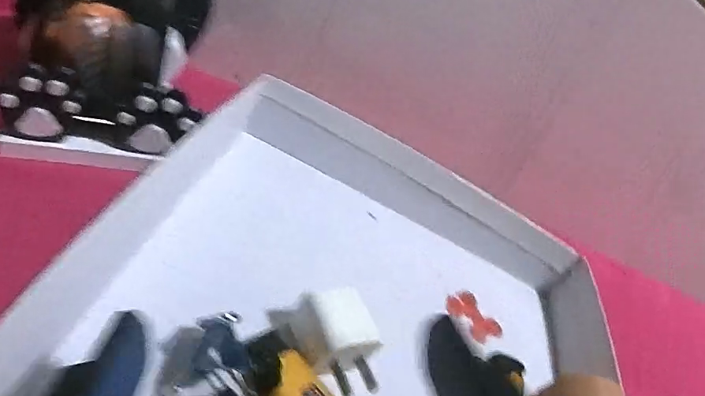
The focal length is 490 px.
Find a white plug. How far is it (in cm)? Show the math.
Position in the image: (336, 330)
Edges: (304, 357), (376, 327)
Size in pixels = √((376 - 304)² + (357 - 327)²) = 78 px
Actual size ≈ 3.1 cm
Depth = focal length × actual size / size in pixels = 490 × 3.1 / 78 = 19.5 cm
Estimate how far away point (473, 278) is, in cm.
28.8
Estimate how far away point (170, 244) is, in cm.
21.7
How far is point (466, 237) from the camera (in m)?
0.306
